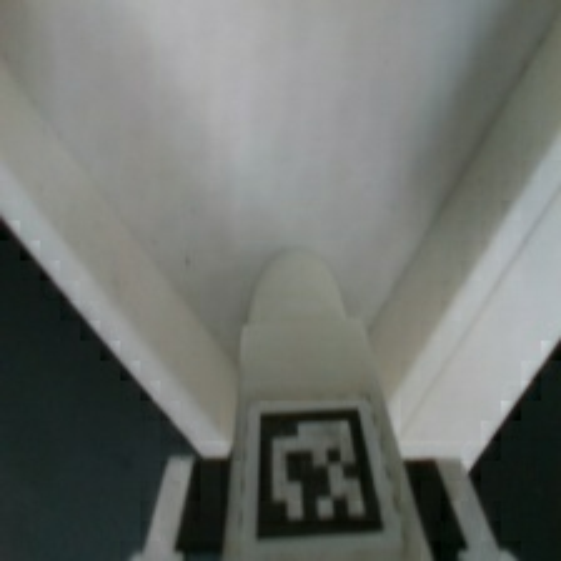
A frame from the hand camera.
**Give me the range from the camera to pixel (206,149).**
The camera is 4.8 inches from pixel (206,149).

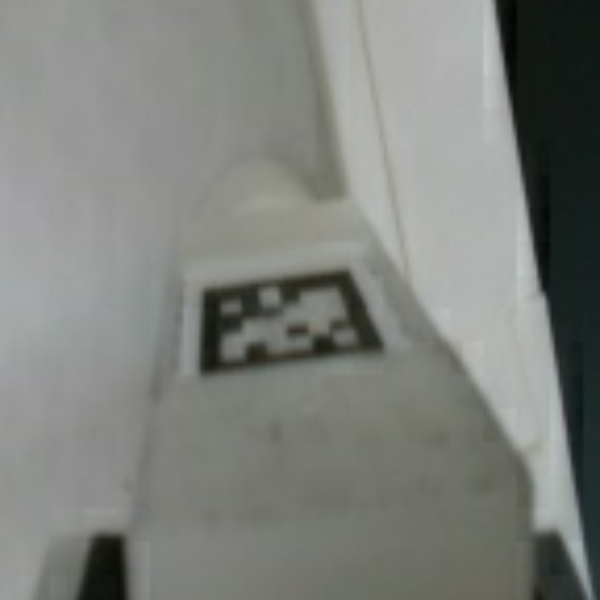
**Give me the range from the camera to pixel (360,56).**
The camera is 4.3 inches from pixel (360,56).

